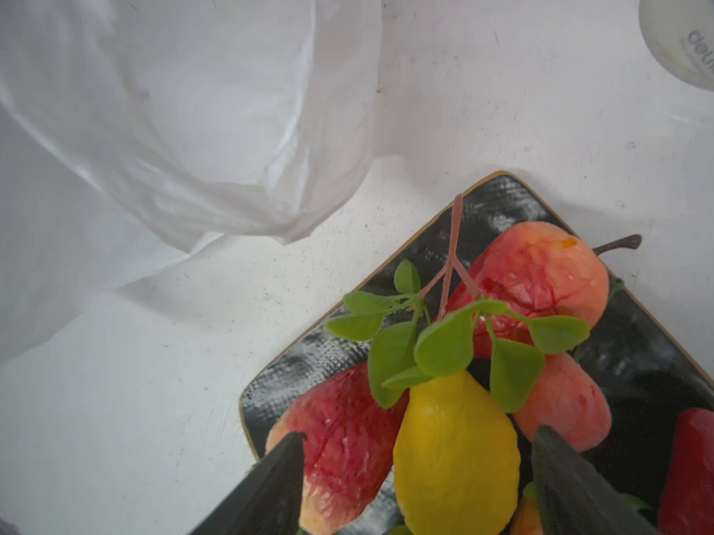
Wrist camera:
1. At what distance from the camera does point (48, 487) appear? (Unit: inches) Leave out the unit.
9.2
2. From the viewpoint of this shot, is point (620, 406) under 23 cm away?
yes
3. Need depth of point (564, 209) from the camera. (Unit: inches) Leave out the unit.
6.2
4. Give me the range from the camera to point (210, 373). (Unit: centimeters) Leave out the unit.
20.8
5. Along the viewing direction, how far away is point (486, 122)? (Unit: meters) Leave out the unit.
0.179
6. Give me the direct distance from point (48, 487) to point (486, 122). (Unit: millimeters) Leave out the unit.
379
